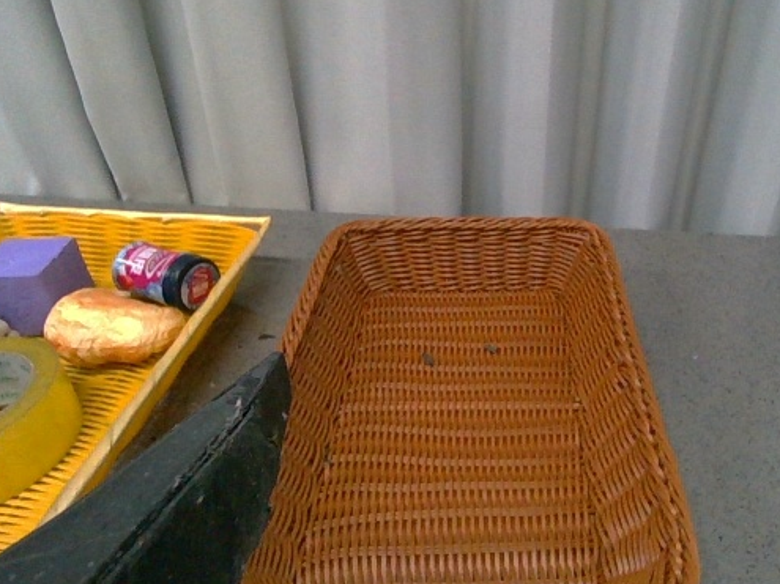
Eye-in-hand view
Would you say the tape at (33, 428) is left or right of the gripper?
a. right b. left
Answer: b
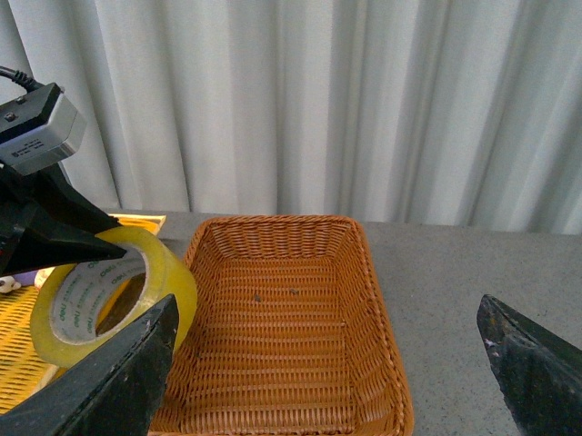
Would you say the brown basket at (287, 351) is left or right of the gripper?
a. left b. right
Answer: a
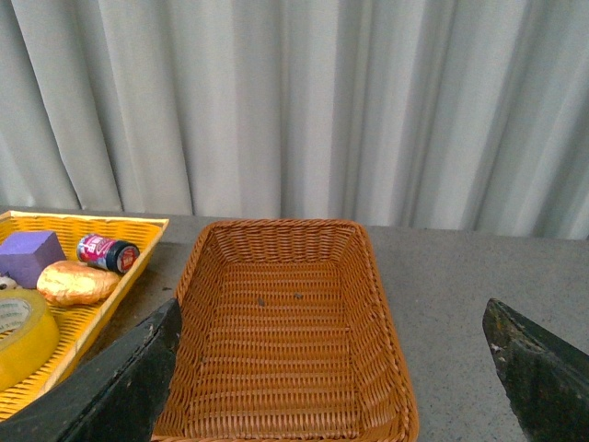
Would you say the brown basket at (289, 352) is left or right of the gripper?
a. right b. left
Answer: b
